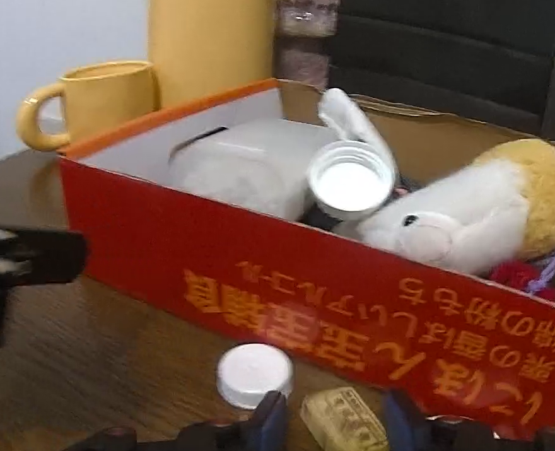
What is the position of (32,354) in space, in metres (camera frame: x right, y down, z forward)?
(-0.120, 0.057, 0.199)

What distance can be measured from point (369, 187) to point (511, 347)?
0.113m

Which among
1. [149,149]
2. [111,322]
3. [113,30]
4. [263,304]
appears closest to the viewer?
[263,304]

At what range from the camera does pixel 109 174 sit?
201 millimetres

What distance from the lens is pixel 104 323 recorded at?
0.722 feet

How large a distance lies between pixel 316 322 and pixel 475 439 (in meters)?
0.099

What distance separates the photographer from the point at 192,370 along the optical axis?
194 millimetres

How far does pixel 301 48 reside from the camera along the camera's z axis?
56.8cm

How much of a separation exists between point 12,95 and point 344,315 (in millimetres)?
1436

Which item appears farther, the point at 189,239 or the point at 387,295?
the point at 189,239

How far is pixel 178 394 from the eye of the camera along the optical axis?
182 millimetres

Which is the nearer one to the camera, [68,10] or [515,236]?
[515,236]

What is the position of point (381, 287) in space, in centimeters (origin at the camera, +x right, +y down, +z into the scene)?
(3.5, 2.1, 15.3)

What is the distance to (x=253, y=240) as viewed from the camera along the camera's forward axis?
173 mm

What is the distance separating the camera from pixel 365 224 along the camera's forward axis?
0.222 metres

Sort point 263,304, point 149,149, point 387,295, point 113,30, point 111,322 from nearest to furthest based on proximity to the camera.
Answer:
point 387,295, point 263,304, point 111,322, point 149,149, point 113,30

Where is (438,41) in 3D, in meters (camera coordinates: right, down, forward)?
(0.169, -0.206, 0.468)

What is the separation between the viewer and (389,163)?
23.4 centimetres

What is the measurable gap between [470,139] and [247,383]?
0.844 feet

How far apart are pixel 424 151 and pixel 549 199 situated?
168 millimetres

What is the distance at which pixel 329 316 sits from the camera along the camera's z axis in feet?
0.561

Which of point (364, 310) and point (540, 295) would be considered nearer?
point (364, 310)

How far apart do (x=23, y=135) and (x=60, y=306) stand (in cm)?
25.0
